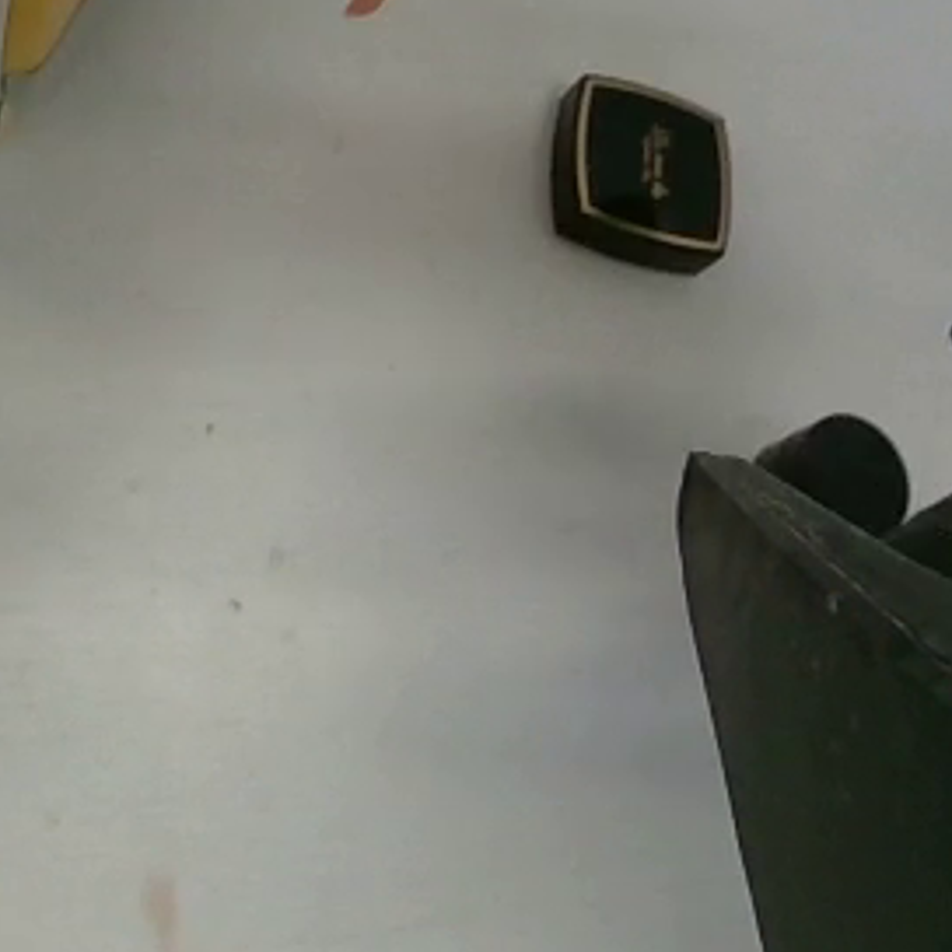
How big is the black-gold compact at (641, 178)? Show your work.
Physical size ≈ 7.0 cm
Endpoints: (635, 265), (649, 87)
Size in pixels = √((649 − 635)² + (265 − 87)²) = 179 px
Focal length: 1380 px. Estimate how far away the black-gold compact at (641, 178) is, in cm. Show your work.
Distance from the camera = focal length × physical size ÷ size in pixels = 1380 × 7.0 ÷ 179 = 54.0 cm
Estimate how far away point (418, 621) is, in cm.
43.0
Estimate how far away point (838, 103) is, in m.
0.582
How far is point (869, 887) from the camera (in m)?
0.094
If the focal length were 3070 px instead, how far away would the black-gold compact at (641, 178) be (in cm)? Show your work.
Distance from the camera = focal length × physical size ÷ size in pixels = 3070 × 7.0 ÷ 179 = 120.1 cm
